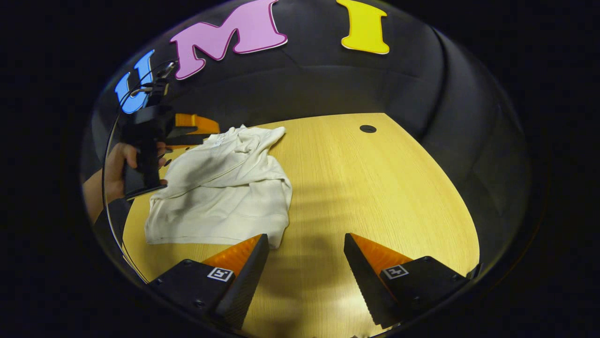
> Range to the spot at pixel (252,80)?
372 millimeters.
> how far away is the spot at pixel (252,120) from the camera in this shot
526 millimeters.
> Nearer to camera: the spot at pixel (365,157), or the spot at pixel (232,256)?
The spot at pixel (232,256).
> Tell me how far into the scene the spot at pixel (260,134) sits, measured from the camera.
468 millimeters.
